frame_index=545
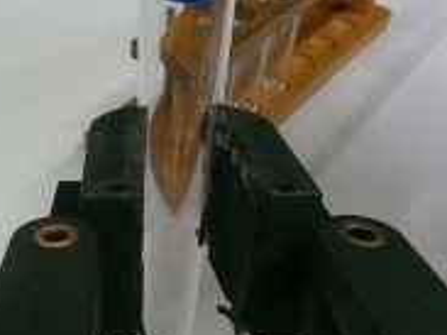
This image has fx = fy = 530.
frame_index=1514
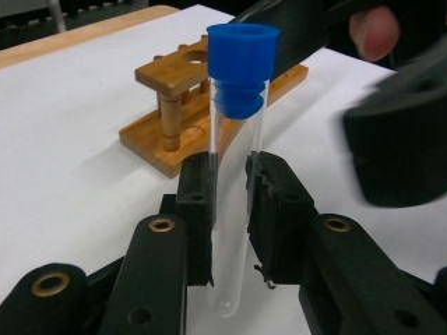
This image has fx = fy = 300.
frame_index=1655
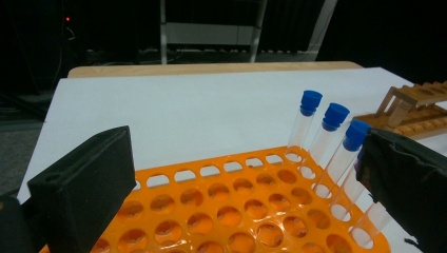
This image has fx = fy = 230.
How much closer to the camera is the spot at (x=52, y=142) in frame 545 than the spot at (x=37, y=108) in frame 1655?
84.4 cm

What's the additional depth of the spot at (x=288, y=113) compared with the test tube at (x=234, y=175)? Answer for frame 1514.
26.2 cm

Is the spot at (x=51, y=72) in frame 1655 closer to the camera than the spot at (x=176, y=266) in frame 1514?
no

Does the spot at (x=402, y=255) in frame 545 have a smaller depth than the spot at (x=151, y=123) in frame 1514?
yes

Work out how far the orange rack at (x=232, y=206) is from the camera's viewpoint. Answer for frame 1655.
17.9 cm

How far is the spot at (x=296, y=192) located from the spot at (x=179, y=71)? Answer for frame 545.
2.3 cm

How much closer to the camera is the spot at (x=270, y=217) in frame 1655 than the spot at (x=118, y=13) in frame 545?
21.2 cm

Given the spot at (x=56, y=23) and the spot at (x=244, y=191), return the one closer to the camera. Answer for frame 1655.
the spot at (x=244, y=191)

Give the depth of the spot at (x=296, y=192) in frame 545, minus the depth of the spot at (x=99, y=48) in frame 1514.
-33.3 cm

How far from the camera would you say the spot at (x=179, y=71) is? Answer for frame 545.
6.9 cm

